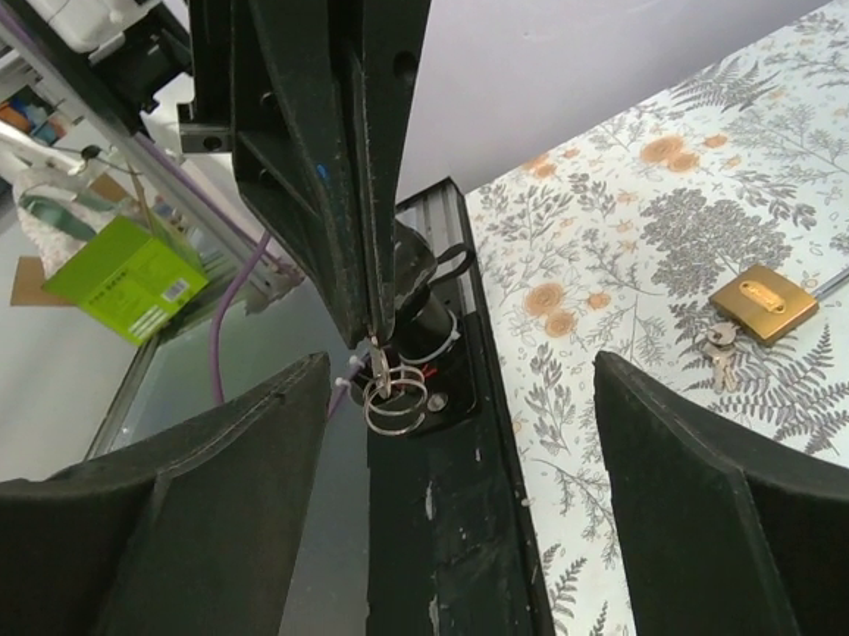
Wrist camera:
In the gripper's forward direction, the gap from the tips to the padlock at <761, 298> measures 173 mm.
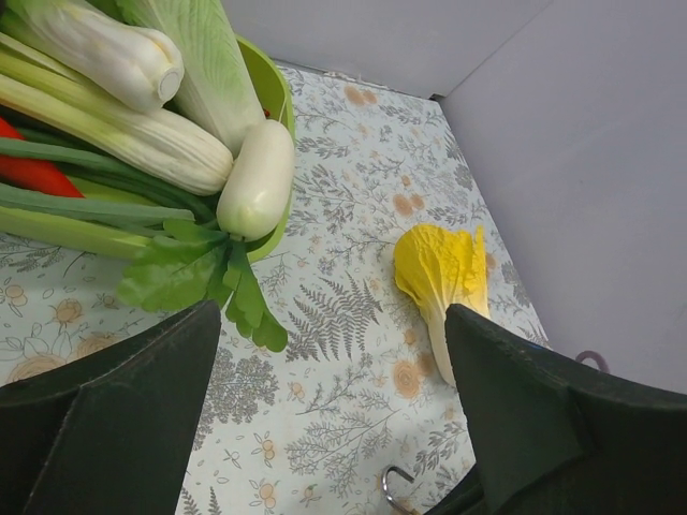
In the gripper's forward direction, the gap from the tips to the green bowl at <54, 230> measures 116 mm.
